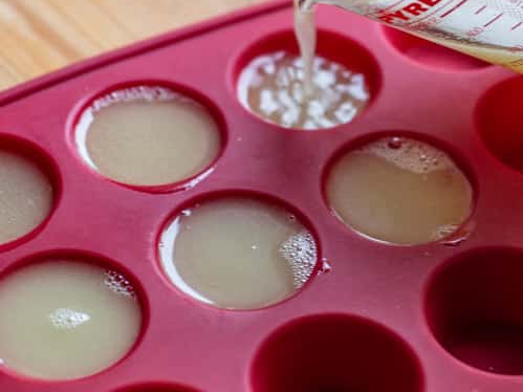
<question>Quick one: depth of the cavity filled with liquid at x=237, y=252? Round it. Spell it out.</question>
<answer>fifty-five centimetres</answer>
<question>Quick check: how far is the empty mold cavity at x=336, y=382 from the cavity filled with liquid at x=237, y=252? Round it. Spell it out.</question>
<answer>five centimetres</answer>
<question>The surface at x=208, y=338 — depth? Round it. Spell it out.</question>
<answer>fifty-one centimetres</answer>
<question>Estimate the camera's range to the empty mold cavity at x=336, y=382. Round it. Spell it out.</question>
<answer>fifty-three centimetres</answer>
<question>Need depth of the surface at x=224, y=231 from the camera. Round it. Spell it out.</question>
<answer>fifty-five centimetres</answer>
<question>How far apart are the surface at x=191, y=244 and the surface at x=224, y=231 in real space, point to point? Round it. Spell it out.</question>
<answer>one centimetre</answer>
